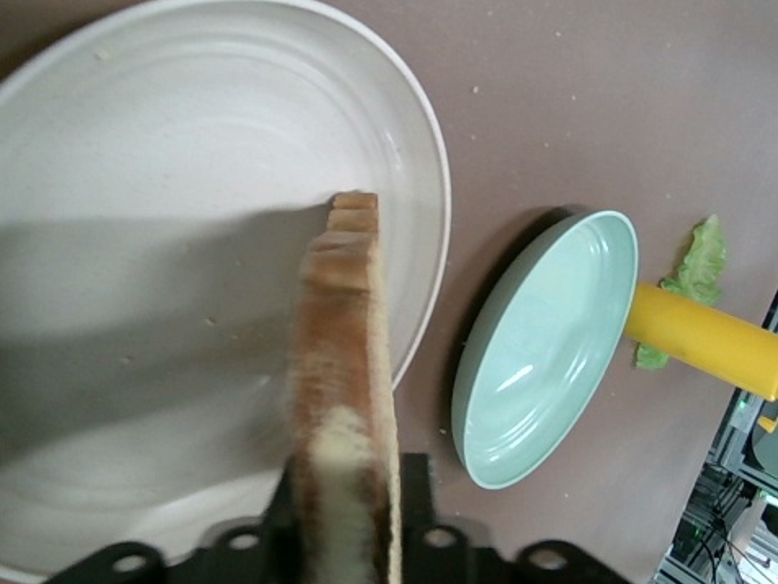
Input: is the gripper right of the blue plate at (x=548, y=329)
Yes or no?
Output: no
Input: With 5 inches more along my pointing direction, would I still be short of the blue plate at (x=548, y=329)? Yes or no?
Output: yes
